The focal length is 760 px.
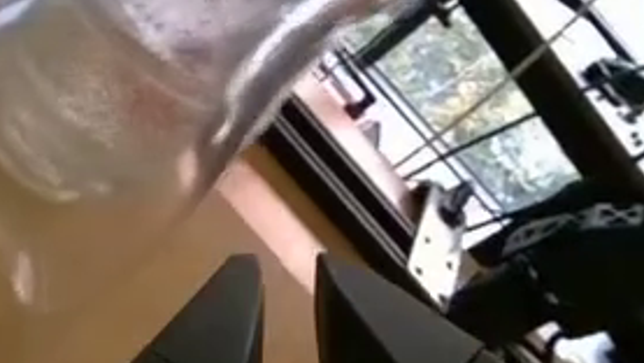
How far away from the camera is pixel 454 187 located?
2.667 feet

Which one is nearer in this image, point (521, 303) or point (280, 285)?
point (280, 285)

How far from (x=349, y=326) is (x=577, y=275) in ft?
1.78

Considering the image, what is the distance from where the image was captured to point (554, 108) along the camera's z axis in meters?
0.97

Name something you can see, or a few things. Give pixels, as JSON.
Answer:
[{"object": "clear vase", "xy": [159, 29]}]

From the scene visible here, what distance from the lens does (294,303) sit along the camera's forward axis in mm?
248

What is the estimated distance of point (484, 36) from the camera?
1037 millimetres

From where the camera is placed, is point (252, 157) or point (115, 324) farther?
point (252, 157)

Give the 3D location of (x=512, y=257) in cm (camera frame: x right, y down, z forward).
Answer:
(14.9, 6.0, 63.0)

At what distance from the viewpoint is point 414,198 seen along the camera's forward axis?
2.491 ft

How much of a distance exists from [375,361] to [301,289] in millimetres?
179

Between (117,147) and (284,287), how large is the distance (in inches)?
4.25

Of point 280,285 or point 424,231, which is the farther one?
point 424,231

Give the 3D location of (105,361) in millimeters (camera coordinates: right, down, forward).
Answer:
(-51, 42, 172)

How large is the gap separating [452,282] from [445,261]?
0.02 metres

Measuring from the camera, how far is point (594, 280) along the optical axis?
0.59 metres

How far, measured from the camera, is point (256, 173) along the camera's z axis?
571mm

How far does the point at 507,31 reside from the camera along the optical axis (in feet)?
3.28
